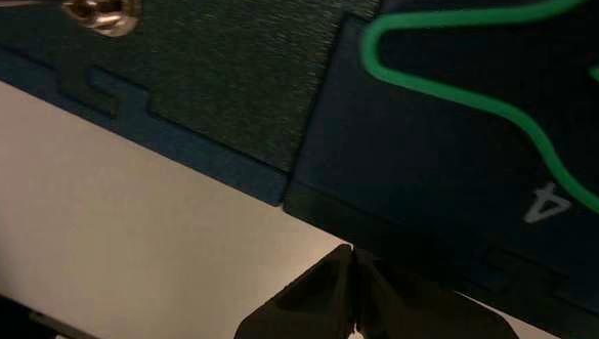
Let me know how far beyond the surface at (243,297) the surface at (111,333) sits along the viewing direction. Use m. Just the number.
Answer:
0.06
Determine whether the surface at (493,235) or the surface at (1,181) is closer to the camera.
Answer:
surface at (493,235)
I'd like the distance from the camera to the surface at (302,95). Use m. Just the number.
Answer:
0.09
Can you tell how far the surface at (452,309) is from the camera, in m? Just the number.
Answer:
0.08
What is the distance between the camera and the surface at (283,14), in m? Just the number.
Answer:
0.09
